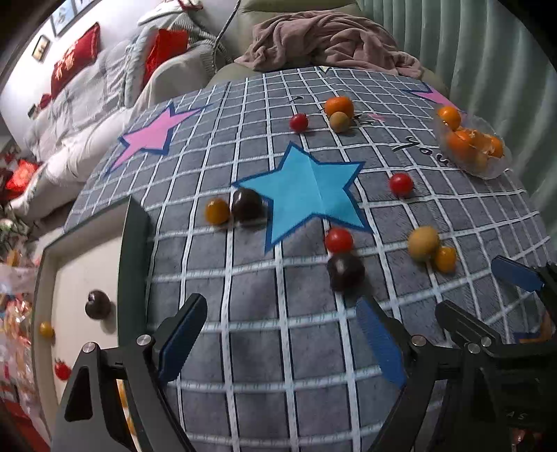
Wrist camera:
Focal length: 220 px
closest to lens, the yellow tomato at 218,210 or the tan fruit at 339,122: yellow tomato
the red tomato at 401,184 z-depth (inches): 6.5
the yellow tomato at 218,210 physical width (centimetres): 2.1
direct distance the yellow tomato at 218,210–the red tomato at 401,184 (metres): 0.160
